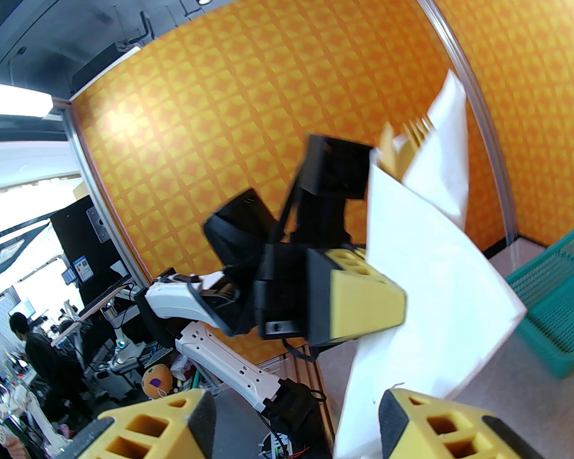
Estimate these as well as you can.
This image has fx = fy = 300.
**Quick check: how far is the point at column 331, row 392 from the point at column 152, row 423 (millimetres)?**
606 mm

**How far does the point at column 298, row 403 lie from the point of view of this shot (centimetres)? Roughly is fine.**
45 cm

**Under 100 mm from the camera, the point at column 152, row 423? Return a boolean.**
true

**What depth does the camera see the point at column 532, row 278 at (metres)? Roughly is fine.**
0.47 m

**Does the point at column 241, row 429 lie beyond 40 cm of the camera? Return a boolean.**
true

